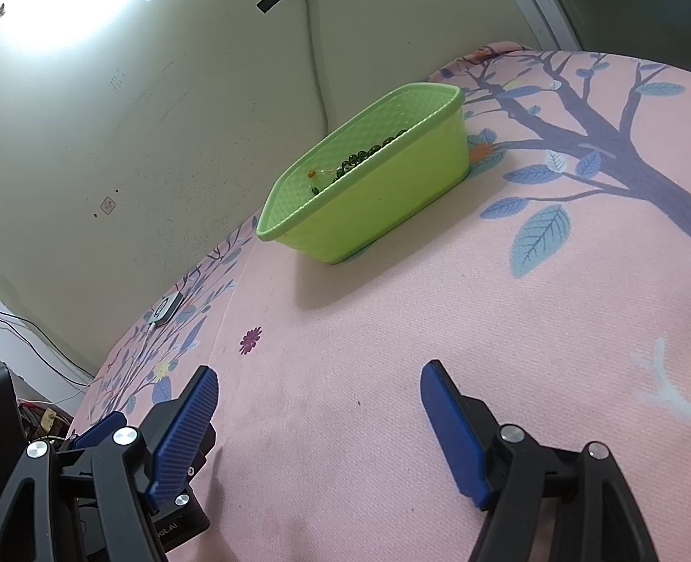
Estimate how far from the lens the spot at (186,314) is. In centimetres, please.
42.4

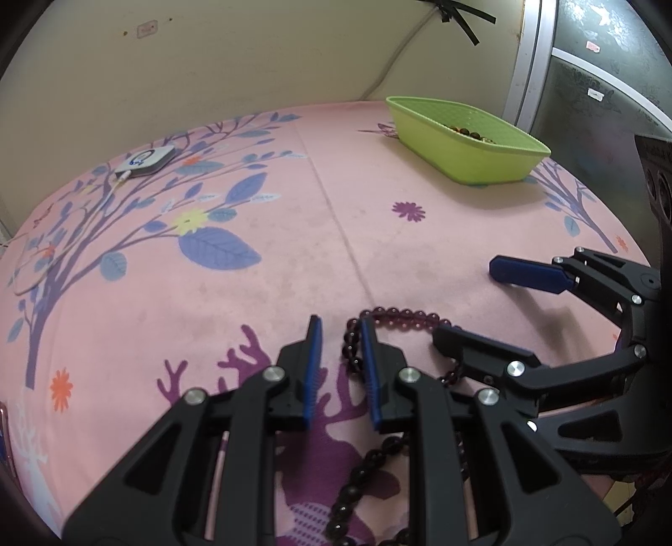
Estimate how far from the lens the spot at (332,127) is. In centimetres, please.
33.0

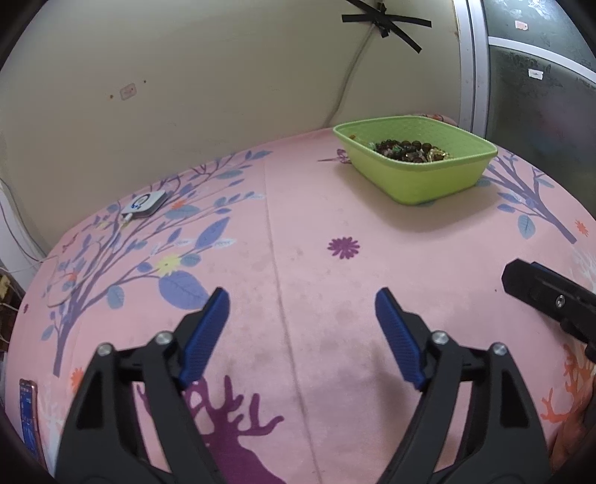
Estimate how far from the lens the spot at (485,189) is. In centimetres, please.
21.5

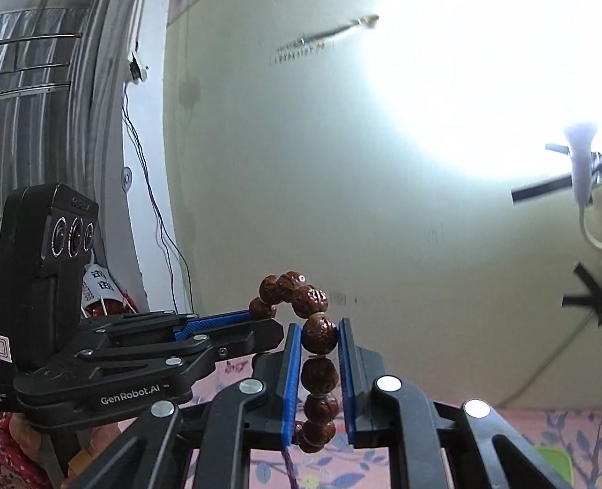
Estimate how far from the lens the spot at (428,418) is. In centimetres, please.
6.1

